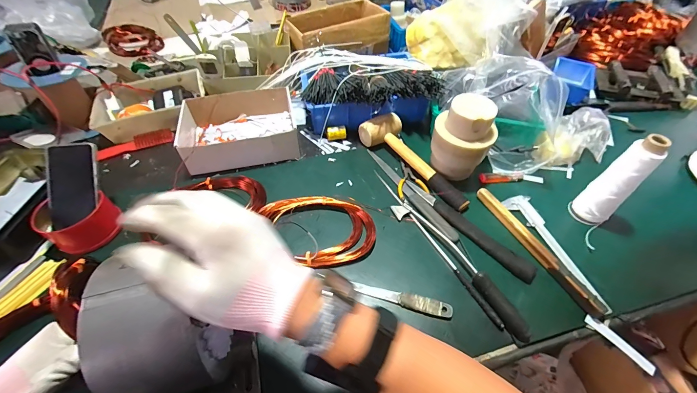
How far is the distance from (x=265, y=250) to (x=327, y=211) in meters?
0.318

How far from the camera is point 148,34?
42.73 inches

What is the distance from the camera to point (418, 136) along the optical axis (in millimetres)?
729

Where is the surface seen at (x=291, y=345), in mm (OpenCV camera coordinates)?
(-81, 210, 429)

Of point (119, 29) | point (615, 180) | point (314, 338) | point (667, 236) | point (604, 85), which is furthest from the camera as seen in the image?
point (119, 29)

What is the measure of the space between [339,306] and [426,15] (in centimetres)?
80.3

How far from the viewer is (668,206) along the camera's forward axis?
63.8 centimetres

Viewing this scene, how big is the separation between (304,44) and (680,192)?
91.6 cm

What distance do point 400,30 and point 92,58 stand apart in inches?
34.20

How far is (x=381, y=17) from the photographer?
0.871 meters

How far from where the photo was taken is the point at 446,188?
0.584m

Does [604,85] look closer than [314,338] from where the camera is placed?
No

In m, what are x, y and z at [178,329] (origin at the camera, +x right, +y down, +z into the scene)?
(-0.160, 0.124, 0.285)

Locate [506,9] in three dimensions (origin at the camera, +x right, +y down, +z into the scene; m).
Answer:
(0.433, -0.511, 0.830)

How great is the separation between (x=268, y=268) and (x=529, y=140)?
663mm

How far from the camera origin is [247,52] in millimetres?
812

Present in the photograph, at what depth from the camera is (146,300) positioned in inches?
10.68

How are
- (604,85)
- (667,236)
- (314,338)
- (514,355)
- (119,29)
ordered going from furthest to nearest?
(119,29) → (604,85) → (667,236) → (514,355) → (314,338)

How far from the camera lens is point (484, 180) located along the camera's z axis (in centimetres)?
62.8

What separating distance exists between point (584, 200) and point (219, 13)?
141.7 cm

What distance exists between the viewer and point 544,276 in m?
0.494

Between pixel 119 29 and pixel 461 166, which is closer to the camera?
pixel 461 166
